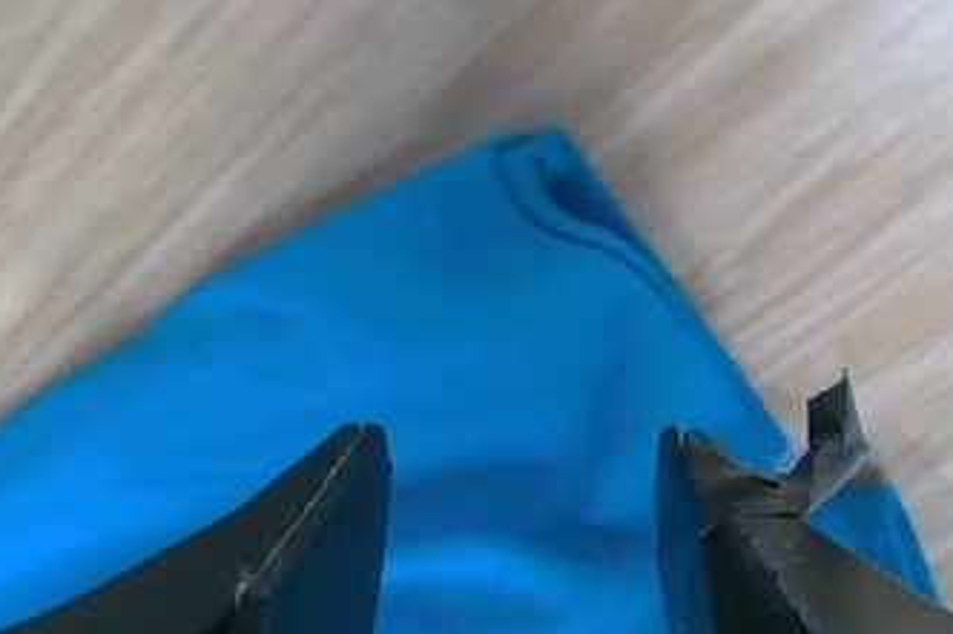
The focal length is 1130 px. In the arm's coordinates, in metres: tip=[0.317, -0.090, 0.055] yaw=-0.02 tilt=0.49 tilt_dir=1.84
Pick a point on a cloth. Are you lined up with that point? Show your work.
Cloth: at (486, 311)
Spot straight below the gripper: (559, 328)
Offset right in the image ≈ -0.013 m
Offset up in the image ≈ 0.003 m
Image right, in the arm's axes = (cos(yaw), sin(yaw)) = (cos(-0.02), sin(-0.02)) = (1.000, -0.020)
Image up, in the arm's axes = (-sin(yaw), cos(yaw)) = (0.020, 1.000)
Move = offset right × image right + offset up × image up = -0.013 × (1.000, -0.020) + 0.003 × (0.020, 1.000) = (-0.013, 0.003) m
New position = tip + move = (0.317, -0.090) + (-0.013, 0.003) = (0.304, -0.087) m
Length of the move = √((-0.013)² + 0.003²) = 0.013 m
Lined up (within 0.02 m)? 0.013 < 0.02, so yes
